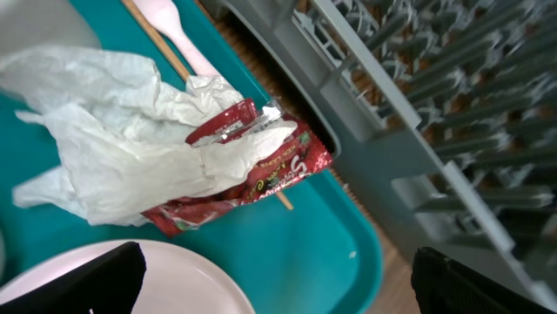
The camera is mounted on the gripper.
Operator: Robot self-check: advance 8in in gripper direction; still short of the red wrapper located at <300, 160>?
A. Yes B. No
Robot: B. No
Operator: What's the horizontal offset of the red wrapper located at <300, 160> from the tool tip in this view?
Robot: Right by 1.4cm.
